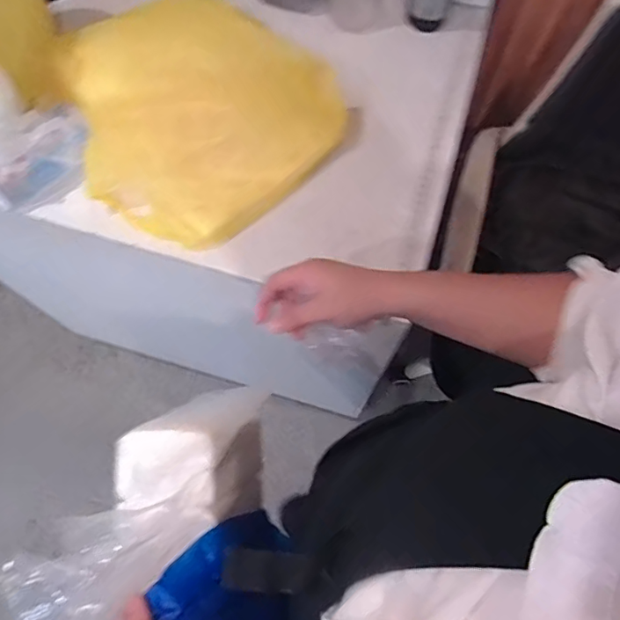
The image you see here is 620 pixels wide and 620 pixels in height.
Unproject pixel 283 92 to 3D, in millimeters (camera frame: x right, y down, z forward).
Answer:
(-31, -254, 586)

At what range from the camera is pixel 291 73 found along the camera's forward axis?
1.902ft

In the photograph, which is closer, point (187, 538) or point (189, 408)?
point (187, 538)

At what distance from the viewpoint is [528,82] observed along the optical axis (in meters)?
0.85

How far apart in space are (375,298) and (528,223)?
1.952 ft

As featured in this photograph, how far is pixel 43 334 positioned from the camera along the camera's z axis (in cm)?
133.4

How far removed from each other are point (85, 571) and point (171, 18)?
0.58 m

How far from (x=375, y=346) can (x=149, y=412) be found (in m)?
0.84

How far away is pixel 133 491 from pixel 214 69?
18.34 inches

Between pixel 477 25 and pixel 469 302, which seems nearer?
pixel 469 302

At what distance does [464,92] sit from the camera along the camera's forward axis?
0.65 metres

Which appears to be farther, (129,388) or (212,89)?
(129,388)

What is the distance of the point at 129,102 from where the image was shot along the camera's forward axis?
60.2cm

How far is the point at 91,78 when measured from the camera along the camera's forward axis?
0.61 meters

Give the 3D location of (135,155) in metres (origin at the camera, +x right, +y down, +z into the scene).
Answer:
(-0.207, -0.185, 0.601)

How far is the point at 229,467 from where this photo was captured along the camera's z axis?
1.605ft

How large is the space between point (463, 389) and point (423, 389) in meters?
0.39

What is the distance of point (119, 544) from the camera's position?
1.229 feet

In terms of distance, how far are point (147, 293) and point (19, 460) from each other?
27.62 inches

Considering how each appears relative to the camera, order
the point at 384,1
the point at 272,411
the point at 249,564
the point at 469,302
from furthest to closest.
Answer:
1. the point at 272,411
2. the point at 384,1
3. the point at 469,302
4. the point at 249,564

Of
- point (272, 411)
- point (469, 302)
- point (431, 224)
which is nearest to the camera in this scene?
point (469, 302)

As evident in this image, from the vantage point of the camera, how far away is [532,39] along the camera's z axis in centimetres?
79.2

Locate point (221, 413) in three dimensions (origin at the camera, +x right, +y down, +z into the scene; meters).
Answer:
(-0.223, 0.261, 1.258)
